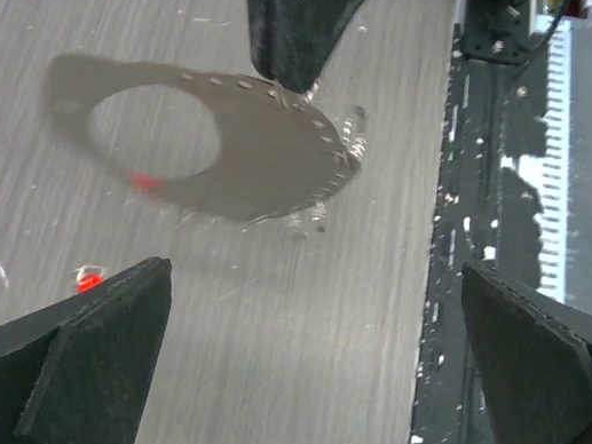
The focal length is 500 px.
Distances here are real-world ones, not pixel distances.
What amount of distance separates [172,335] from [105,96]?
247 mm

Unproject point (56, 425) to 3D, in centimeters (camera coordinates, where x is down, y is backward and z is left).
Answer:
(3.5, -8.8, 4.1)

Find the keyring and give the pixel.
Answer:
[341,142]

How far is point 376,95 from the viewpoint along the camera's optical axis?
0.498 metres

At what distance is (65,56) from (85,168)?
0.416 ft

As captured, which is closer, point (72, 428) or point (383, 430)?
point (72, 428)

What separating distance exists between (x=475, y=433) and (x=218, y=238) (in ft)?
0.917

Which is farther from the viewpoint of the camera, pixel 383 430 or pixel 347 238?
pixel 347 238

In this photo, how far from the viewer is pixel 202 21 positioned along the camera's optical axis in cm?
52.0

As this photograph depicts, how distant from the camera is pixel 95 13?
52.1cm

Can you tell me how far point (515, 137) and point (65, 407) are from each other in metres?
0.486

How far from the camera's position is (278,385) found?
1.392ft

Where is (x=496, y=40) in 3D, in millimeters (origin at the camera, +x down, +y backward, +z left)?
(-193, -507, -213)

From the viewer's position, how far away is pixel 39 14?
0.520 meters

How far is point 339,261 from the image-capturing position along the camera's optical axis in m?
0.453

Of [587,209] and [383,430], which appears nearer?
[383,430]

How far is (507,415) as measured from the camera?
4.37 inches

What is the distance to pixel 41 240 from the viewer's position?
0.457 m
